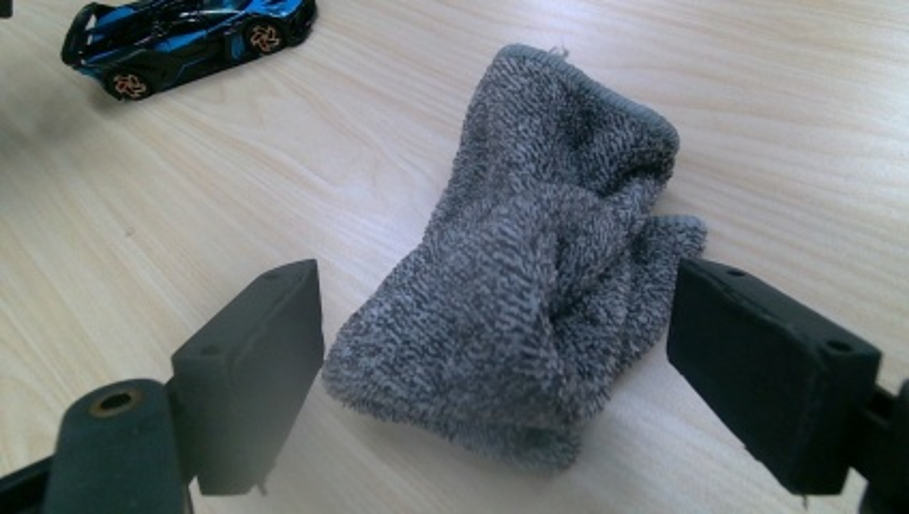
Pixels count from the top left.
(1) How wide is the grey speckled terry cloth, for grasping purposes? Reply in plain English.
Solution: Approximately 9.1 cm.
(2) Give the depth of the grey speckled terry cloth relative to the camera. Reply in plain English.
Solution: The depth is 10.0 cm.
(3) what depth is the car located at (x=146, y=46) at
Reply in plain English.
Solution: About 27.6 cm from the camera.
